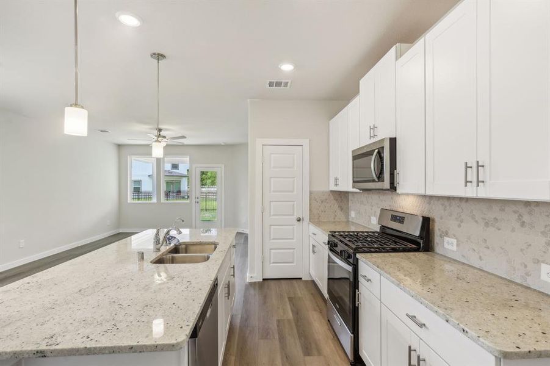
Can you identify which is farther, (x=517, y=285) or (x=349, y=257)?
(x=349, y=257)

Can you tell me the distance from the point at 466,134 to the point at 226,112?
3.92 meters

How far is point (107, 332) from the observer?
98 centimetres

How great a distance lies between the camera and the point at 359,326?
203 centimetres

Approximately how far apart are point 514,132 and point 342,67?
2106 mm

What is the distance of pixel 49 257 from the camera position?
526 cm

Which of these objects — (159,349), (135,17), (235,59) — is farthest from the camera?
(235,59)

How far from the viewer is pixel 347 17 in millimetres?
2053

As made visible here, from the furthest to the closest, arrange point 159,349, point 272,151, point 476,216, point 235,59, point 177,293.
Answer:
1. point 272,151
2. point 235,59
3. point 476,216
4. point 177,293
5. point 159,349

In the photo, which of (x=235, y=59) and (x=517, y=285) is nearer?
(x=517, y=285)

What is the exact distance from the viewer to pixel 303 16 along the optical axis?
203 cm

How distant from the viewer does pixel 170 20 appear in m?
2.05

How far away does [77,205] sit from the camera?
6.18 meters

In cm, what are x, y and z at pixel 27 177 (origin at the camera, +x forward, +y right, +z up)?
(485, -458, 11)

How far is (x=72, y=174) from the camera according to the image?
6.01m

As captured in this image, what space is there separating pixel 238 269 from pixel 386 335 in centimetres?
334

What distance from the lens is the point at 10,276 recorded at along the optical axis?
13.6 feet

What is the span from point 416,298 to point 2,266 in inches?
241

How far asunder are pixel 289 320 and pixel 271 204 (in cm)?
164

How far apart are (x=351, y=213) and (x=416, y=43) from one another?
256 cm

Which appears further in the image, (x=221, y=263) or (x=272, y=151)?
(x=272, y=151)

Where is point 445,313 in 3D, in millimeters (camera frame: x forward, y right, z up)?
(1111, 724, -552)

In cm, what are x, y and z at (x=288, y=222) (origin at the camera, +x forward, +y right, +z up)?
(399, 20, -60)
